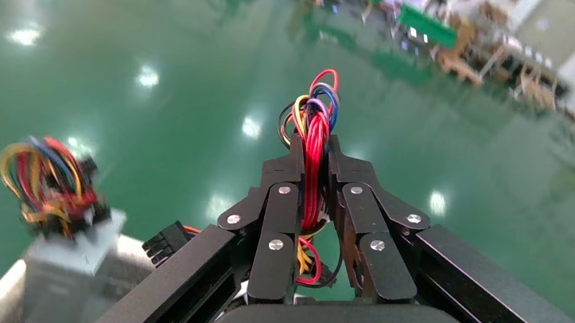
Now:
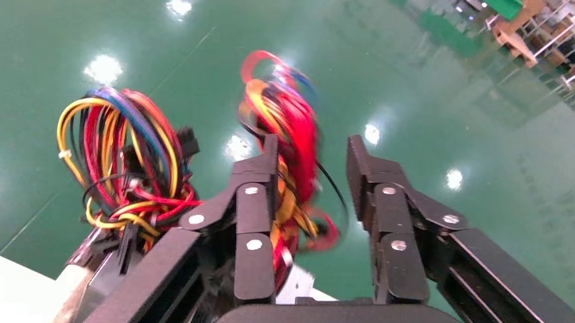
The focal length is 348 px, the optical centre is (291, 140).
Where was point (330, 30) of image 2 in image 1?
[285, 83]
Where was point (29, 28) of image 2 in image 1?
[1, 122]
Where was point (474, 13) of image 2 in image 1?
[417, 48]
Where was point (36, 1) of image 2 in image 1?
[7, 99]
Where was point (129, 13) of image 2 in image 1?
[94, 96]
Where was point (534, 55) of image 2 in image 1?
[480, 75]
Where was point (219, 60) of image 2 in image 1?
[182, 125]
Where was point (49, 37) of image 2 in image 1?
[20, 128]
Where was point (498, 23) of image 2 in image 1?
[441, 53]
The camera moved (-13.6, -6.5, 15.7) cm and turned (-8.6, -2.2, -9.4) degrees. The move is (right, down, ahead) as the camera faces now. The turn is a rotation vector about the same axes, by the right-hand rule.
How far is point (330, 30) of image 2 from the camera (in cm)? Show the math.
In image 1: (285, 83)
Lens distortion: small
With the camera's turn undone = (285, 83) rotated by (8.6, 2.2, 9.4) degrees = (312, 29)
Shift in x = 312 − 330 = -18 px
Pixels from centre = 312 − 291 = 21 px
Depth = (focal length × move right − pixels from centre × move ahead) ÷ shift = (348 × (-13.6) − 21 × 15.7) ÷ (-18) = (-4732.8 − 329.7) ÷ (-18) = -5062.5 ÷ (-18) = 281.2 cm
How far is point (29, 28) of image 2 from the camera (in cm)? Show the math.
In image 1: (1, 122)
Lens distortion: small
With the camera's turn undone = (1, 122) rotated by (8.6, 2.2, 9.4) degrees = (26, 24)
Shift in y = 24 − 28 = -4 px, too small to triangulate
Depth by eye ≈ 152.5 cm
